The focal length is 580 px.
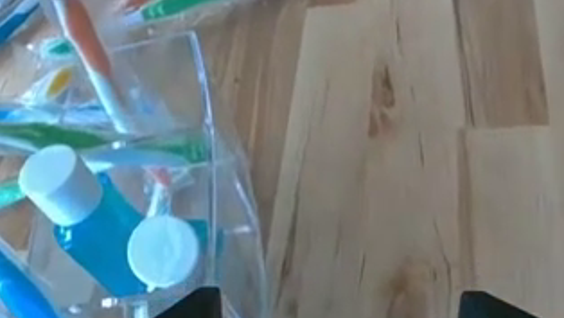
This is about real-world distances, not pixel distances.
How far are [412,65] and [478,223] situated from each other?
0.347ft

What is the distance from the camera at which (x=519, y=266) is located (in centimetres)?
24.6

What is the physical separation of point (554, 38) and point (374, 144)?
11.4 centimetres

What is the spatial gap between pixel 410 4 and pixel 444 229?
15.6 centimetres

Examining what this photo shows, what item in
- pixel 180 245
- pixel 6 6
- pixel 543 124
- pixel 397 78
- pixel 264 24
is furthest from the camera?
pixel 6 6

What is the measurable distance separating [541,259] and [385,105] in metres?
0.115

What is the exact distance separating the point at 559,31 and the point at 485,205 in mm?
117

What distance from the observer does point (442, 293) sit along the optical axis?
0.246 meters

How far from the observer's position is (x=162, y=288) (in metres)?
0.190

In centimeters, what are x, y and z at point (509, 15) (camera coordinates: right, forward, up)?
(12.7, 33.5, 8.0)

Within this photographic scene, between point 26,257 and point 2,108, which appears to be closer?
point 26,257

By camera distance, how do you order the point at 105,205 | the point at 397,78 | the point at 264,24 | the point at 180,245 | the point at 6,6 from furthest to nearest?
the point at 6,6 → the point at 264,24 → the point at 397,78 → the point at 105,205 → the point at 180,245

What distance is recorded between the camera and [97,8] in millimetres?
423

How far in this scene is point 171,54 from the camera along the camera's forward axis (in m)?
0.379

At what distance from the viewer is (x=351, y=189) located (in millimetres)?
289

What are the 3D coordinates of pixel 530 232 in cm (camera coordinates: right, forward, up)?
(11.0, 25.4, -3.3)

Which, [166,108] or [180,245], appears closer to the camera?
[180,245]

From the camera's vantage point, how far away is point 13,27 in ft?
1.418

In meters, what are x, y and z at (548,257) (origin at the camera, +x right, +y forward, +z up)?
(0.115, 0.245, -0.043)

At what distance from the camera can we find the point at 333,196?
289 mm

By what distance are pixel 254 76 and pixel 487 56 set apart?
0.132 meters

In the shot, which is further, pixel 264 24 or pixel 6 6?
pixel 6 6

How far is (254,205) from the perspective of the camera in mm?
296
